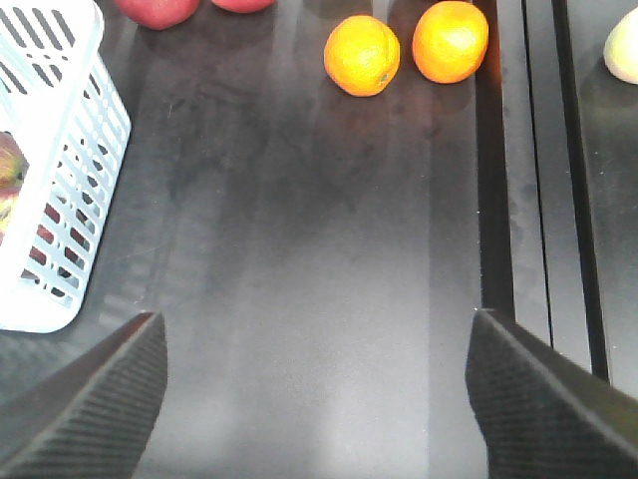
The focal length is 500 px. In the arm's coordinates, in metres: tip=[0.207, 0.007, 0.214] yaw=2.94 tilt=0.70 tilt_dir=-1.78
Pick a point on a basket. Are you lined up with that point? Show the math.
Basket: at (85, 150)
Going straight down, the gripper lands at: (303, 381)
Gap right in the picture ≈ -0.177 m
Gap up in the picture ≈ 0.172 m
Picture right, in the arm's axes = (cos(yaw), sin(yaw)) = (cos(2.94), sin(2.94)) = (-0.980, 0.200)
Picture up, in the arm's axes = (-sin(yaw), cos(yaw)) = (-0.200, -0.980)
Move = gap right × picture right + gap up × picture up = -0.177 × (-0.980, 0.200) + 0.172 × (-0.200, -0.980) = (0.139, -0.204) m
New position = tip + move = (0.207, 0.007) + (0.139, -0.204) = (0.346, -0.197) m
Distance to move = √(0.139² + (-0.204)²) = 0.247 m
Lined up (within 0.02 m)? 0.247 ≥ 0.02, so no
